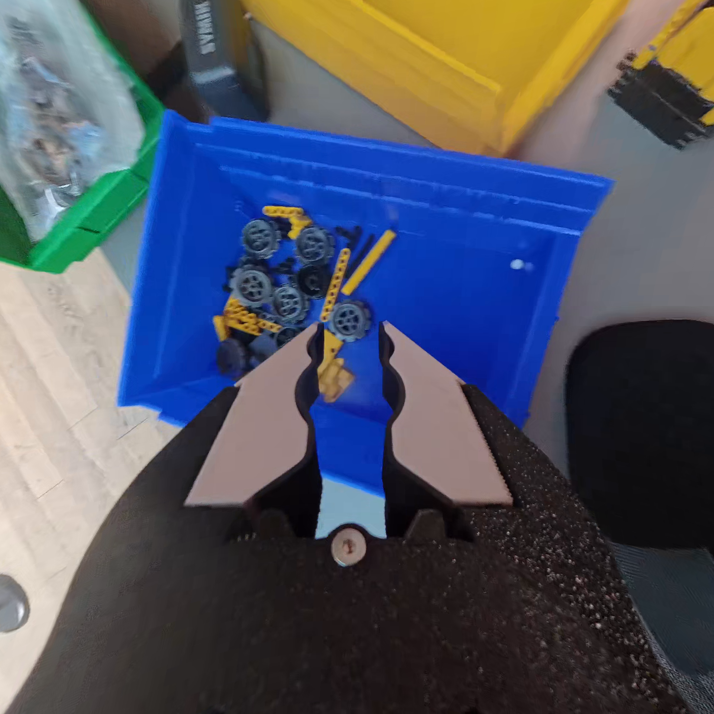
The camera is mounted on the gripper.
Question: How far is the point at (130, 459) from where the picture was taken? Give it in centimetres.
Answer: 114.8 centimetres

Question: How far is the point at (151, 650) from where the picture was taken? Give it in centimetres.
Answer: 4.1 centimetres

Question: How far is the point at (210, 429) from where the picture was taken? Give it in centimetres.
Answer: 8.0 centimetres

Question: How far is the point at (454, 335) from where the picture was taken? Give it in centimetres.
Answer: 27.3 centimetres

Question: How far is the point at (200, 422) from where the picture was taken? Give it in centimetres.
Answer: 8.1 centimetres

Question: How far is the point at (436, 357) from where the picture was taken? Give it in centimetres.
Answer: 27.7 centimetres

